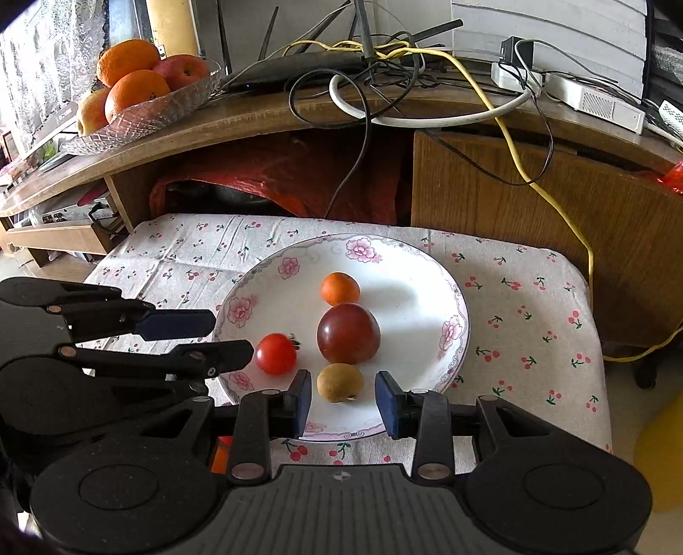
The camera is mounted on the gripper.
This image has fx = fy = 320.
Checking: how far is the wooden shelf at column 265, row 115 from my camera right now, in cm? Reply in plain English.
Roughly 25.6cm.
Checking: how far is the white floral plate at column 445, row 299 from my camera right now, in cm? Reply in plain English.
Roughly 22.0cm.
Checking: how far is the large dark red fruit at column 348, row 333 from my camera right now, in cm? Reply in plain English.
Roughly 19.4cm.
